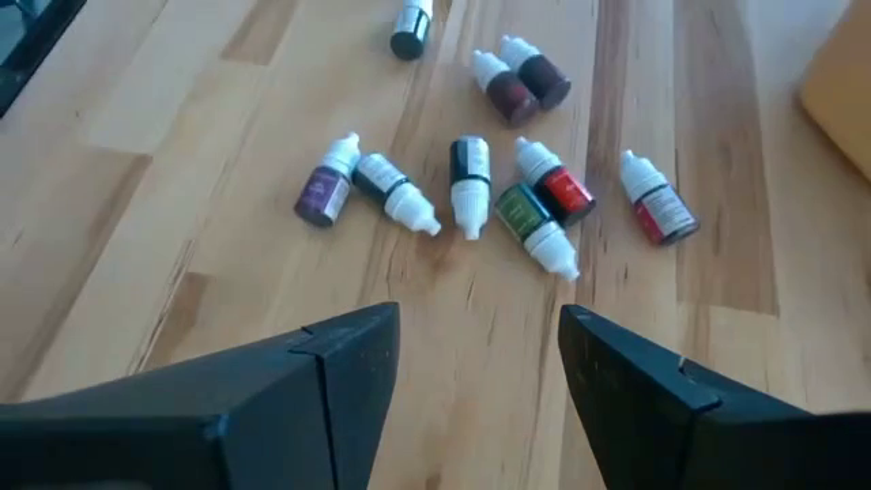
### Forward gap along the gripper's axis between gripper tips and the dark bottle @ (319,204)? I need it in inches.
roughly 3.7 in

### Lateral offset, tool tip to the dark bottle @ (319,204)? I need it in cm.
left by 6.6 cm

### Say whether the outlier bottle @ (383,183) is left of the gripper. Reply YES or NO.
YES

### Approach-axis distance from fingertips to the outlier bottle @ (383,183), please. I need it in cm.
roughly 10.1 cm

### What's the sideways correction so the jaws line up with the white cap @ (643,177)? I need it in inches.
right by 3.2 in

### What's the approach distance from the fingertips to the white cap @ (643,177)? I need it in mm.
roughly 104 mm

